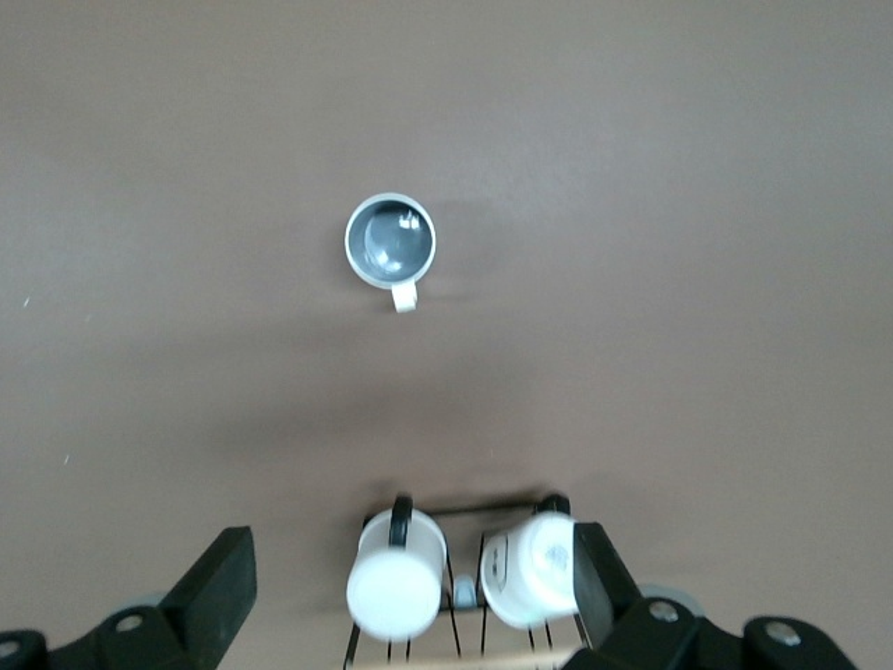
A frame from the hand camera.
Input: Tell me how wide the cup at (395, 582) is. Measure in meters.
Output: About 0.081m.
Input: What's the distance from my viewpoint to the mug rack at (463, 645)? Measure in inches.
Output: Depth: 24.4in.
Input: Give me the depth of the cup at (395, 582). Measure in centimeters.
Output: It's about 48.3cm away.
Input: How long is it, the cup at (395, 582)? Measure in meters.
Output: It's 0.122m long.
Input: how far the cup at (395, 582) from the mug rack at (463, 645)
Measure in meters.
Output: approx 0.203m
